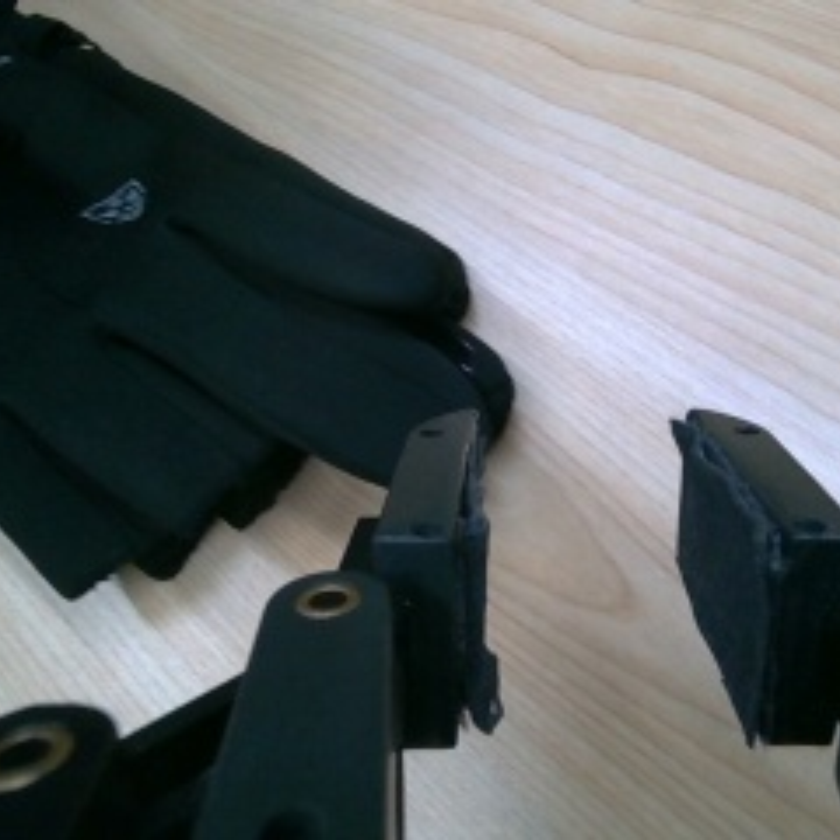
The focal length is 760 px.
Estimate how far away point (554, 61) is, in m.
0.209
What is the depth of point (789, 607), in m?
0.072
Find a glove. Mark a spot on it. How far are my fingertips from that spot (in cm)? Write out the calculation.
Where the fingertips would meet: pixel (576, 464), depth ≈ 11.2 cm
Glove: pixel (127, 313), depth ≈ 17.4 cm
Forward = object depth − fingertip depth = 17.4 − 11.2 = 6.2 cm
Right of the fingertips ≈ -9.8 cm
Down from the fingertips ≈ -3.1 cm
Straight-line distance = √(forward² + right² + down²) = √(6.2² + (-9.8)² + (-3.1)²) = 12.0 cm
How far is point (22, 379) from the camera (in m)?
0.173
